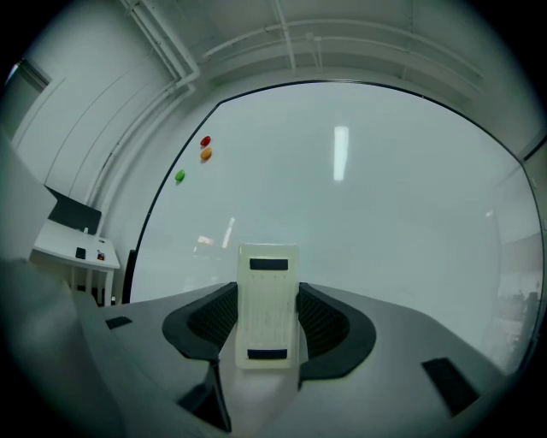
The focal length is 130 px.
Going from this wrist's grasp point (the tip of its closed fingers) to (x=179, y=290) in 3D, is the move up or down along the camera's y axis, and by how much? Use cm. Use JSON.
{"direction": "down", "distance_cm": 5.6}

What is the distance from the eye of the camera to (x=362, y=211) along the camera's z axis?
4.64 inches

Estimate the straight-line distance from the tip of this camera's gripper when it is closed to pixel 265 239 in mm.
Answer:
47

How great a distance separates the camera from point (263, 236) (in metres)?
0.144

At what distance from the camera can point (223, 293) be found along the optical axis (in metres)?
0.075

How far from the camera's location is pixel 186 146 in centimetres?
31.0

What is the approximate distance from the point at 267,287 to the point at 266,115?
301 mm

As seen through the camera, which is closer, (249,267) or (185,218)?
(249,267)

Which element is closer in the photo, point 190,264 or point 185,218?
point 190,264

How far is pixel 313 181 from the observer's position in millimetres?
146

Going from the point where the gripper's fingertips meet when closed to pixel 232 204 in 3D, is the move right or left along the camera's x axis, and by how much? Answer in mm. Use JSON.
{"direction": "left", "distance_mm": 49}

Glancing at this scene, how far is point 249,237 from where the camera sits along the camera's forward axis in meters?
0.149

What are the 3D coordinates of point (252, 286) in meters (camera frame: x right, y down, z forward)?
(-0.016, 0.053, 0.094)

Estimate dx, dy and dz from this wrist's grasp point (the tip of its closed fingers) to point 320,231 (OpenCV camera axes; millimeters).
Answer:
(56, -40, 20)

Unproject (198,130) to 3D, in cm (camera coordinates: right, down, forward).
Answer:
(-23.1, -27.7, 32.4)

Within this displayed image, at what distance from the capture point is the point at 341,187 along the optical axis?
0.133 metres

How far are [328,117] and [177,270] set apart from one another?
35.4 centimetres

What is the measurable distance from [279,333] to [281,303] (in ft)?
0.080

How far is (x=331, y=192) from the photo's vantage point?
0.135m

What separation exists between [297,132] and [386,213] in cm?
17.2

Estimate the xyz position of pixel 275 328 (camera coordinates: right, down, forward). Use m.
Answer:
(0.002, 0.084, 0.081)

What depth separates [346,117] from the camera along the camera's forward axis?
0.539ft

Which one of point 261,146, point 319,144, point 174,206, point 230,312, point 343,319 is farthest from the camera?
point 174,206

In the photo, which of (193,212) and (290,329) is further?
(193,212)

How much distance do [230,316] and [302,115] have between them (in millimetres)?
296

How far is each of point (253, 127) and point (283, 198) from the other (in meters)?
0.181

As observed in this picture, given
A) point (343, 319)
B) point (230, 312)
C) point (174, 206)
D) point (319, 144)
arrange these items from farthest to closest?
1. point (174, 206)
2. point (319, 144)
3. point (230, 312)
4. point (343, 319)
